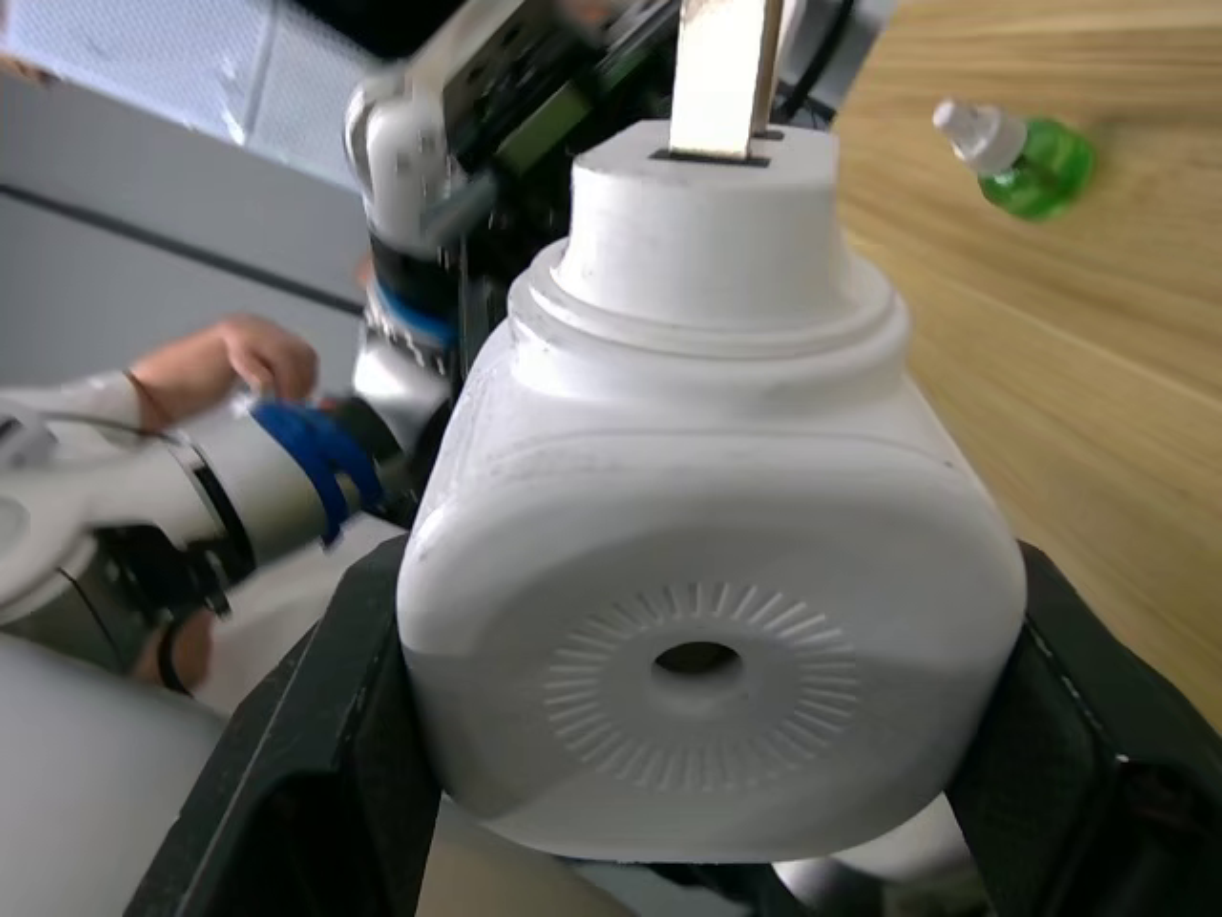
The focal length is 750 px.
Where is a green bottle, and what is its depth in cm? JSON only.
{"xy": [1033, 163], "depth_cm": 35.7}
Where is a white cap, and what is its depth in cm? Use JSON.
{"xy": [986, 134], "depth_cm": 35.1}
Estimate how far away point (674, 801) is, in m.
0.08
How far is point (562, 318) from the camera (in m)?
0.07
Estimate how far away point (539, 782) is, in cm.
7.8
